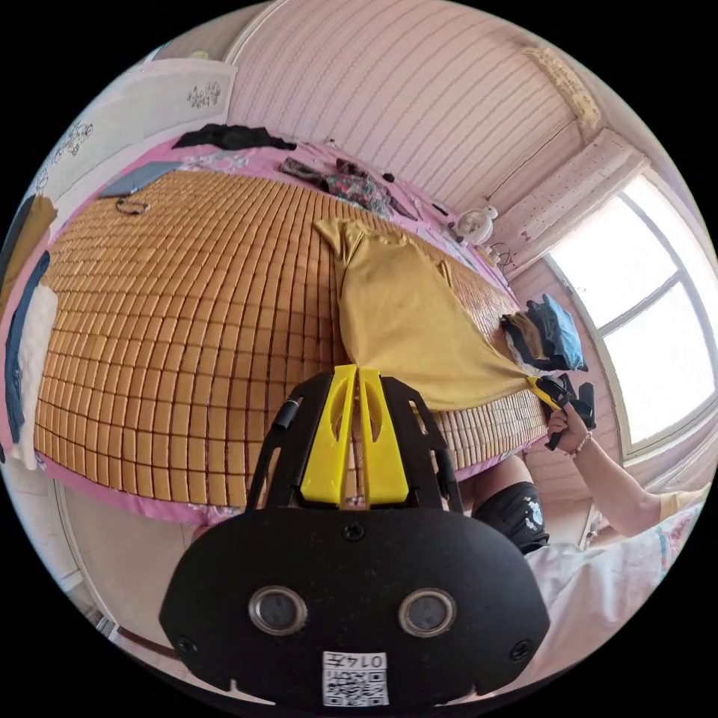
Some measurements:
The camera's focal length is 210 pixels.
range to point column 417, row 228 (cm) = 79.4
depth at point column 469, row 197 (cm) = 143.5
farther of point column 360, row 200 and point column 221, row 253 = point column 360, row 200
distance camera to point column 238, row 437 (cm) = 21.4
distance point column 392, row 217 to point column 417, row 228 (cm) = 14.7
farther from camera (point column 392, row 217 vs point column 197, row 420) = point column 392, row 217
